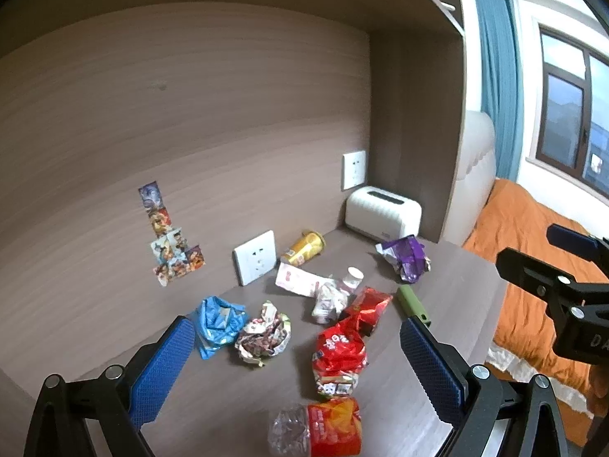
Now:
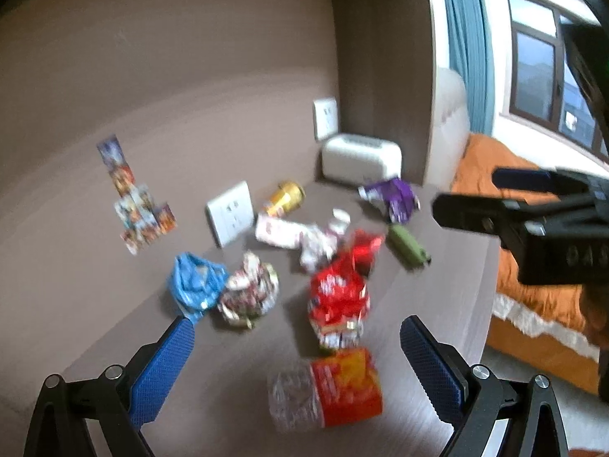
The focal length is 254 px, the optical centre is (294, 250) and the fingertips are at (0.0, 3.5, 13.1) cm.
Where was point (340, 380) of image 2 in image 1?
[329, 423]
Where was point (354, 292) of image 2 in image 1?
[354, 350]
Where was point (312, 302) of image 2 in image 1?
[317, 354]
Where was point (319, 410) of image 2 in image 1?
[308, 444]
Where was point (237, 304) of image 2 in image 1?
[252, 346]
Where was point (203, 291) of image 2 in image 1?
[224, 330]
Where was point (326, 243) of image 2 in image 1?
[337, 300]
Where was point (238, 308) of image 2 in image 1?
[252, 350]
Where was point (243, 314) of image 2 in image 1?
[256, 355]
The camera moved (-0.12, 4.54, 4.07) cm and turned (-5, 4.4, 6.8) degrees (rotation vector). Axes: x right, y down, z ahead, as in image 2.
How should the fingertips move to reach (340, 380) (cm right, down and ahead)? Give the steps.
In image 1: (329, 423)
Lens distortion: too large to triangulate
Depth by eye ≈ 20.0 cm
Right of the camera ≈ 4.1 cm
Down from the camera ≈ 11.4 cm
Offset = (right, down, depth) - fingertips = (4.1, 11.4, 20.0) - (0.0, 3.5, 13.1) = (4.1, 7.9, 6.9) cm
Would closing now pinch that exact spot? no
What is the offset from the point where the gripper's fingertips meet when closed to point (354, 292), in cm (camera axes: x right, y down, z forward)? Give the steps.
In image 1: (354, 350)
Lens distortion: too large to triangulate
Depth by eye ≈ 27.0 cm
Right of the camera ≈ 6.7 cm
Down from the camera ≈ 4.6 cm
Offset = (right, down, depth) - fingertips = (6.7, 4.6, 27.0) - (0.0, 3.5, 13.1) = (6.7, 1.1, 13.9) cm
Would closing now pinch that exact spot? no
